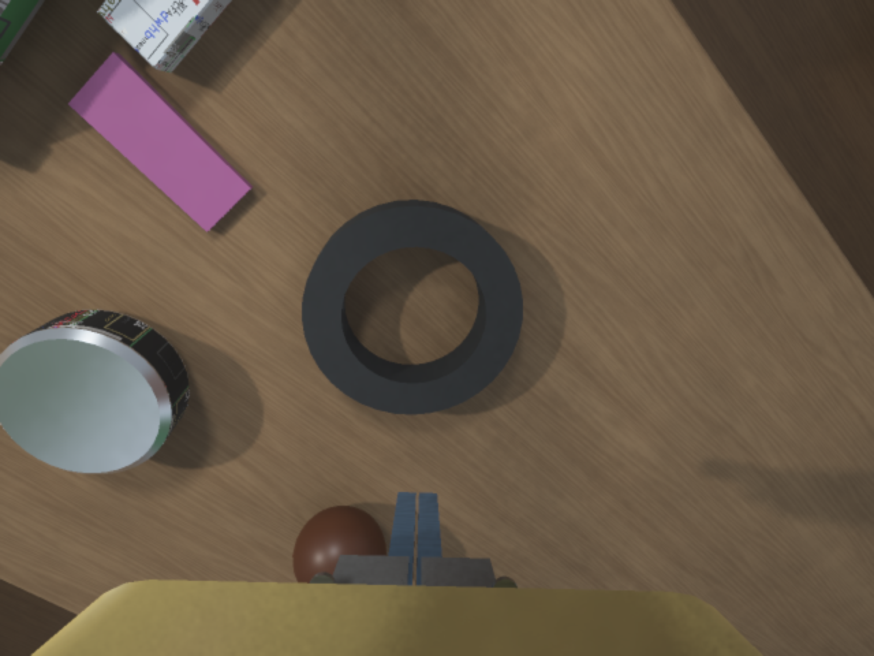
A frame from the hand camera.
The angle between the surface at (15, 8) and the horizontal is 77°.
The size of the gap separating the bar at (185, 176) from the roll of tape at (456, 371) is 4.5 cm.
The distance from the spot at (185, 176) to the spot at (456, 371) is 16.8 cm.
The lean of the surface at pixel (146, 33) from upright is 90°.
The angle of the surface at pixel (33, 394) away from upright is 90°.
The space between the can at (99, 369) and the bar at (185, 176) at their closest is 6.3 cm.
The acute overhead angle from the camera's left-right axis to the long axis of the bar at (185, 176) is 49°.
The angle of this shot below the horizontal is 68°.
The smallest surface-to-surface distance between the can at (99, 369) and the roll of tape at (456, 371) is 7.4 cm.
